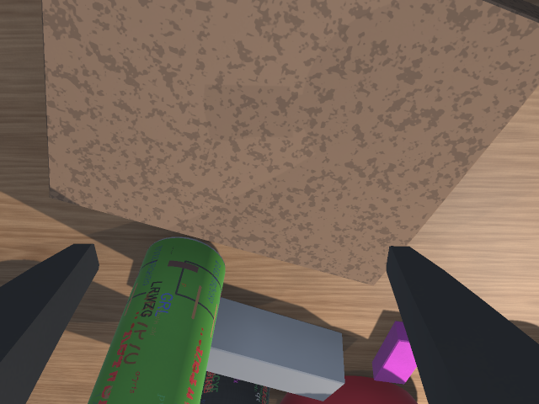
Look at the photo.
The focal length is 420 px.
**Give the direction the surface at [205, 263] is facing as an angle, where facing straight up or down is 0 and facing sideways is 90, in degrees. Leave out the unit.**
90

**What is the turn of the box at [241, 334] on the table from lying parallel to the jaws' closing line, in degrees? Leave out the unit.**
23

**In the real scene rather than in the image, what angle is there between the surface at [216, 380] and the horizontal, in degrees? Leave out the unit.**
90

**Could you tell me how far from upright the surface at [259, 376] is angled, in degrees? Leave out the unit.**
90

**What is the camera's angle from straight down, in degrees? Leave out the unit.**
42

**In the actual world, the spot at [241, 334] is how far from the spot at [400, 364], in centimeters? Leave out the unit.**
13

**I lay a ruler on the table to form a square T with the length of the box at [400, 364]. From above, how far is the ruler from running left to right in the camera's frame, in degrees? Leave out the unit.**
2

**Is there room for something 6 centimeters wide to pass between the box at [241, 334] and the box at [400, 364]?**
No.

